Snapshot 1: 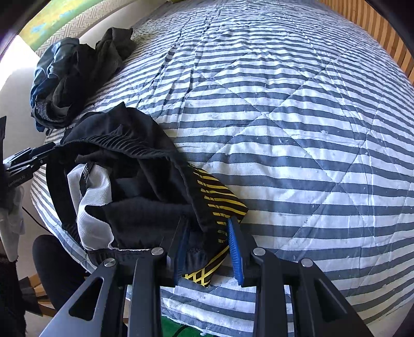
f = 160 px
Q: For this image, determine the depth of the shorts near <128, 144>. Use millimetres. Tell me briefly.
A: Roughly 135 mm.
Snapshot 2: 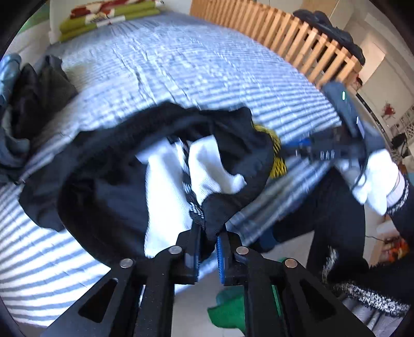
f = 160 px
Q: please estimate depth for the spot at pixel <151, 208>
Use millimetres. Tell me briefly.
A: That's 154 mm.
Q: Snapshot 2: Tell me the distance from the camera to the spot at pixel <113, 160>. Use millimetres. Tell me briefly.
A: The spot at pixel <113, 160> sits about 173 mm away.
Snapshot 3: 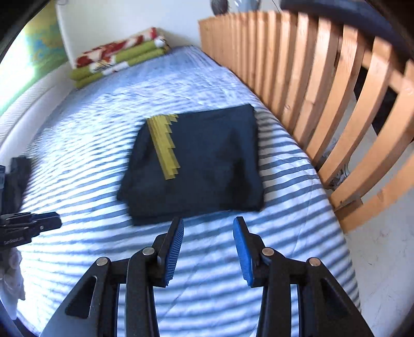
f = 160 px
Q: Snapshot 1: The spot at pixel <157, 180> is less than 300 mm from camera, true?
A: Yes
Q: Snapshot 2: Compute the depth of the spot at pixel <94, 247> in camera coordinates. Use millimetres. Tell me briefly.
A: Around 134 mm.
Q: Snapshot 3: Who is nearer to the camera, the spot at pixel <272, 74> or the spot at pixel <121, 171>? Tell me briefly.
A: The spot at pixel <121, 171> is closest.
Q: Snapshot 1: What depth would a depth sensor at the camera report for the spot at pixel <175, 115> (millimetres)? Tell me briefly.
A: 187 mm.
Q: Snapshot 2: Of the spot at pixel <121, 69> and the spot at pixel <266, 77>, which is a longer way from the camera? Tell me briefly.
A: The farther one is the spot at pixel <266, 77>.
